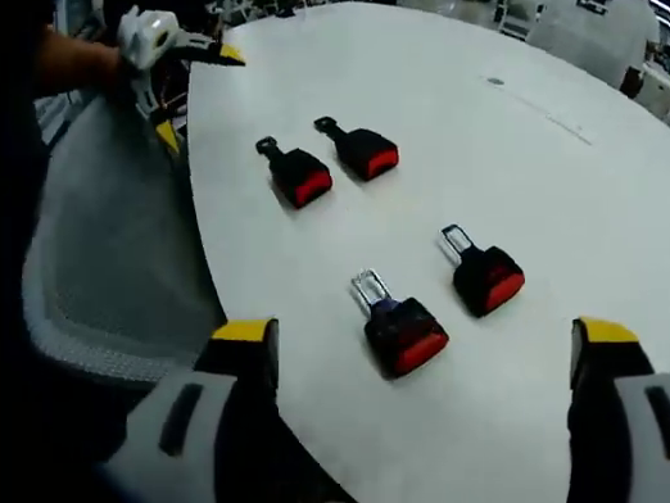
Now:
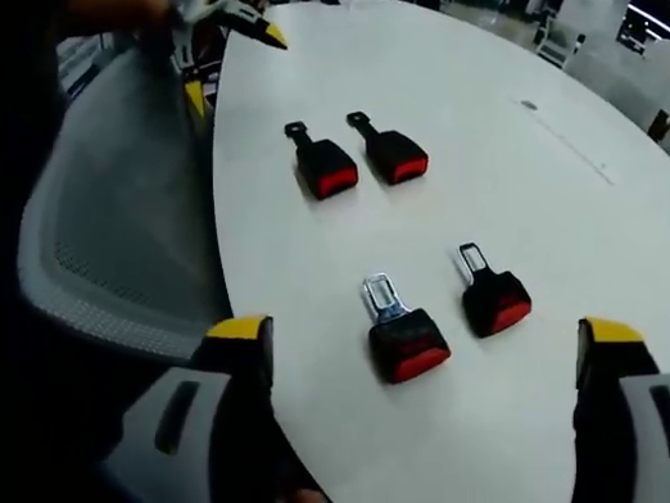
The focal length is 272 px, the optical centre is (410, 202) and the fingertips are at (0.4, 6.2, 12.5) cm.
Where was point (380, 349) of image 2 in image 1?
[378, 344]
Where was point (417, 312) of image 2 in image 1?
[409, 301]
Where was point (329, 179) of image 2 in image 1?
[304, 186]
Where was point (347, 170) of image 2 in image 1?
[320, 174]
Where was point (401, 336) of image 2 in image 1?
[397, 328]
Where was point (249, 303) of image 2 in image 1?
[247, 313]
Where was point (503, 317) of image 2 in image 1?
[496, 293]
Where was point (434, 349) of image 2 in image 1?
[432, 336]
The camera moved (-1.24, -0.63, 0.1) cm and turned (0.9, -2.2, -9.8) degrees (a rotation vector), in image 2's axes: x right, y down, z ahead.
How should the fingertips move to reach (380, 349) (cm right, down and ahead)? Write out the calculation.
In image 1: (378, 344)
Lens distortion: too large to triangulate
Estimated depth ≈ 17.2 cm
Right of the camera ≈ -2.1 cm
Down from the camera ≈ 10.4 cm
From the fingertips = (right, down, depth) − fingertips = (-2.1, 10.4, 17.2) − (0.4, 6.2, 12.5) = (-2.5, 4.2, 4.7) cm
Between the fingers? no
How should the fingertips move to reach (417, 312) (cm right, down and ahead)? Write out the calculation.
In image 1: (409, 301)
Lens distortion: too large to triangulate
Estimated depth ≈ 19.2 cm
Right of the camera ≈ 0.5 cm
Down from the camera ≈ 8.2 cm
From the fingertips = (right, down, depth) − fingertips = (0.5, 8.2, 19.2) − (0.4, 6.2, 12.5) = (0.1, 2.0, 6.7) cm
Between the fingers? no
